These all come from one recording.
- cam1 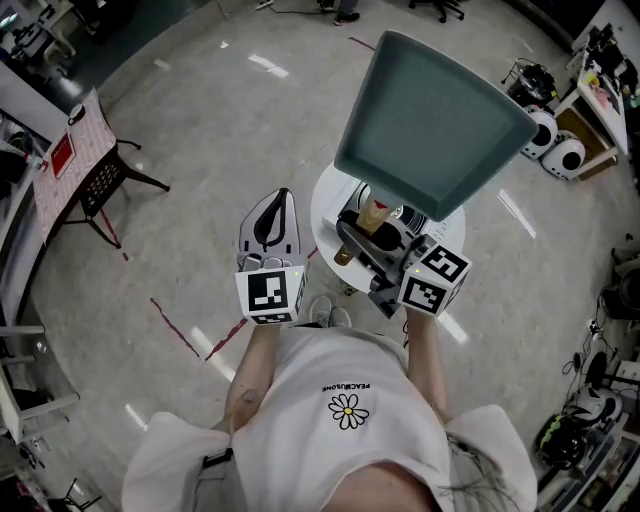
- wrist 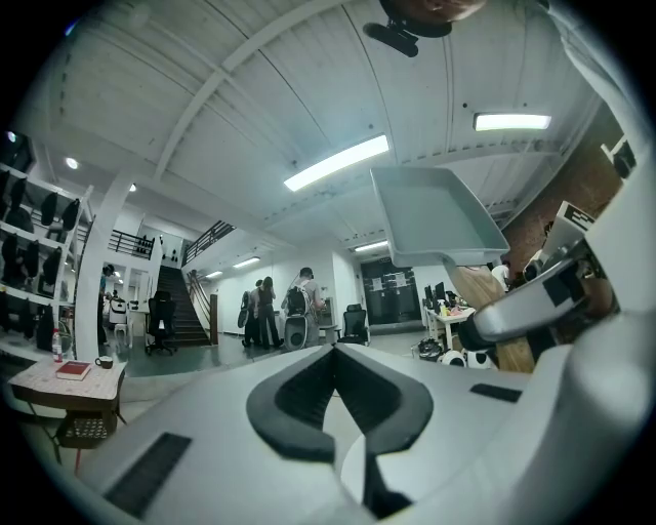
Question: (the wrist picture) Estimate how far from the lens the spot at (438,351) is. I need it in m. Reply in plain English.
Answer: It's 1.58 m away.

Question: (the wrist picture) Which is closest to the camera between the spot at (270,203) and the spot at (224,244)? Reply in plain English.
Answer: The spot at (270,203) is nearer the lens.

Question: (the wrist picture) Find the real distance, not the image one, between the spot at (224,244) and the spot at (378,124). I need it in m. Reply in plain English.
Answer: Close to 4.17 m.

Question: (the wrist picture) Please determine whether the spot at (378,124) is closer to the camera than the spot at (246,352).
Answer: Yes

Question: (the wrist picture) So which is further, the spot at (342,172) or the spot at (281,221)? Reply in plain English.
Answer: The spot at (281,221) is more distant.

